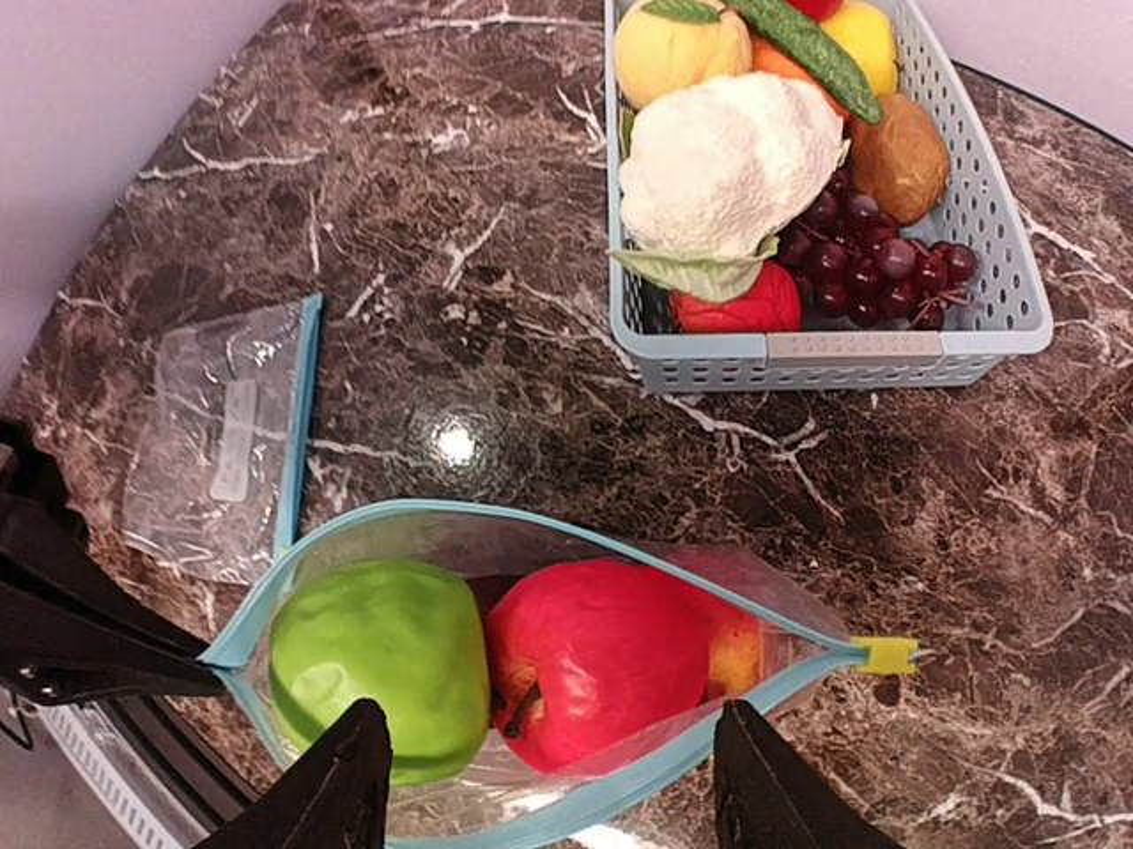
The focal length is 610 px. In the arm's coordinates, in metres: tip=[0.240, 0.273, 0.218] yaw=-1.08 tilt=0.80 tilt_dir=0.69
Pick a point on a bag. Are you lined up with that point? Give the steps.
Bag: pixel (595, 786)
Where the gripper would land if lowered straight down: (604, 690)
Gap right in the picture ≈ 0.001 m
Gap up in the picture ≈ -0.021 m
Picture right, in the arm's axes = (cos(yaw), sin(yaw)) = (cos(-1.08), sin(-1.08)) = (0.471, -0.882)
Picture up, in the arm's axes = (-sin(yaw), cos(yaw)) = (0.882, 0.471)
Move = gap right × picture right + gap up × picture up = 0.001 × (0.471, -0.882) + (-0.021) × (0.882, 0.471) = (-0.018, -0.011) m
Target = tip + move = (0.240, 0.273) + (-0.018, -0.011) = (0.222, 0.262) m
Length of the move = √((-0.018)² + (-0.011)²) = 0.021 m
Lined up (within 0.02 m)? 0.021 ≥ 0.02, so no
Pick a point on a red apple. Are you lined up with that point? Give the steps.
Red apple: pixel (595, 646)
Where the gripper would land if lowered straight down: (604, 690)
Gap right in the picture ≈ -0.002 m
Gap up in the picture ≈ 0.013 m
Picture right, in the arm's axes = (cos(yaw), sin(yaw)) = (cos(-1.08), sin(-1.08)) = (0.471, -0.882)
Picture up, in the arm's axes = (-sin(yaw), cos(yaw)) = (0.882, 0.471)
Move = gap right × picture right + gap up × picture up = -0.002 × (0.471, -0.882) + 0.013 × (0.882, 0.471) = (0.011, 0.008) m
Target = tip + move = (0.240, 0.273) + (0.011, 0.008) = (0.251, 0.281) m
Length of the move = √(0.011² + 0.008²) = 0.014 m
Lined up (within 0.02 m)? 0.014 < 0.02, so yes
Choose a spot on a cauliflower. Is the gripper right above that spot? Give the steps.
Cauliflower: pixel (733, 154)
Where the gripper would land if lowered straight down: (604, 690)
Gap right in the picture ≈ 0.056 m
Gap up in the picture ≈ 0.184 m
Picture right, in the arm's axes = (cos(yaw), sin(yaw)) = (cos(-1.08), sin(-1.08)) = (0.471, -0.882)
Picture up, in the arm's axes = (-sin(yaw), cos(yaw)) = (0.882, 0.471)
Move = gap right × picture right + gap up × picture up = 0.056 × (0.471, -0.882) + 0.184 × (0.882, 0.471) = (0.189, 0.037) m
Target = tip + move = (0.240, 0.273) + (0.189, 0.037) = (0.429, 0.310) m
Length of the move = √(0.189² + 0.037²) = 0.193 m
Lined up (within 0.02 m)? 0.193 ≥ 0.02, so no
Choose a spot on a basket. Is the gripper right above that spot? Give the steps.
Basket: pixel (781, 354)
Where the gripper would land if lowered straight down: (604, 690)
Gap right in the picture ≈ 0.070 m
Gap up in the picture ≈ 0.122 m
Picture right, in the arm's axes = (cos(yaw), sin(yaw)) = (cos(-1.08), sin(-1.08)) = (0.471, -0.882)
Picture up, in the arm's axes = (-sin(yaw), cos(yaw)) = (0.882, 0.471)
Move = gap right × picture right + gap up × picture up = 0.070 × (0.471, -0.882) + 0.122 × (0.882, 0.471) = (0.141, -0.004) m
Target = tip + move = (0.240, 0.273) + (0.141, -0.004) = (0.381, 0.269) m
Length of the move = √(0.141² + (-0.004)²) = 0.141 m
Lined up (within 0.02 m)? 0.141 ≥ 0.02, so no
